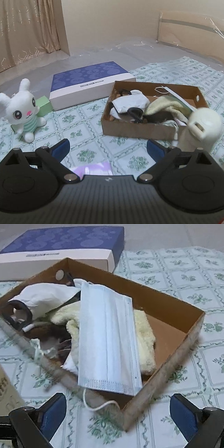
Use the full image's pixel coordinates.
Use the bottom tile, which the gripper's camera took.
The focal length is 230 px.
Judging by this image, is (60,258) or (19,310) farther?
(60,258)

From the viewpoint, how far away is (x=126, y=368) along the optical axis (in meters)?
0.292

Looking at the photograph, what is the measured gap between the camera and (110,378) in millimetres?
272

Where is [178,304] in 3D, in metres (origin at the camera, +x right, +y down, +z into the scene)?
(0.111, -0.052, 0.371)

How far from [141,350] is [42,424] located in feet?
0.790

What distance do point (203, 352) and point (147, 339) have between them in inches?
3.99

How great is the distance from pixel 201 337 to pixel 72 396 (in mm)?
239

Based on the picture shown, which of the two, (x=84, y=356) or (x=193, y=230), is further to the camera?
(x=193, y=230)

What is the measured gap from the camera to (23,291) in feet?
1.312

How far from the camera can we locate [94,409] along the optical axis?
0.301 metres

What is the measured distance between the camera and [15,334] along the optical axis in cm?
35.2

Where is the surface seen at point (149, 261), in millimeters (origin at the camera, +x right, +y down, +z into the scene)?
(102, -204, 600)

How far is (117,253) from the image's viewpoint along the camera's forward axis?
59.4cm

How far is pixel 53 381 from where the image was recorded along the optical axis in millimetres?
346

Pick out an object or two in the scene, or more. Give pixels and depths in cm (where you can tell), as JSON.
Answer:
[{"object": "cream towel", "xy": [145, 345], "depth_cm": 33.2}, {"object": "pale blue face mask", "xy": [108, 342], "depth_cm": 29.8}, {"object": "cardboard tray", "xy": [168, 373]}]

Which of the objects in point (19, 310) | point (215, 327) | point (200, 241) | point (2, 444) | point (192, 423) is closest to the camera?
point (192, 423)

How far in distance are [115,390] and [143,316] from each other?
0.158 m

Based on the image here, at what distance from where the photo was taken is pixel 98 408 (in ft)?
0.937
